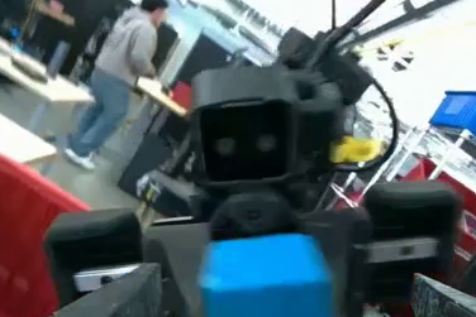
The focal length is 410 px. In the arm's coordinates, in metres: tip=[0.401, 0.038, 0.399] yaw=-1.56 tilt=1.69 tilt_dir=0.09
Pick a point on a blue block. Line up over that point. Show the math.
Blue block: at (269, 299)
Where the gripper would land: below the picture
Offset right in the picture: about -0.006 m
Offset up in the picture: about -0.019 m (measured parallel to the ground, though from here the point appears above the landing spot)
Picture right, in the arm's axes = (cos(yaw), sin(yaw)) = (cos(-1.56), sin(-1.56)) = (0.011, -1.000)
Picture up, in the arm's axes = (-sin(yaw), cos(yaw)) = (1.000, 0.011)
Move = offset right * picture right + offset up * picture up = -0.006 * (0.011, -1.000) + (-0.019) * (1.000, 0.011) = (-0.019, 0.006) m
Goal = tip + move = (0.401, 0.038) + (-0.019, 0.006) = (0.382, 0.044) m
Length of the move = sqrt((-0.019)^2 + 0.006^2) = 0.01992 m
Lined up before moving (within 0.02 m)? 0.01992 < 0.02, so yes
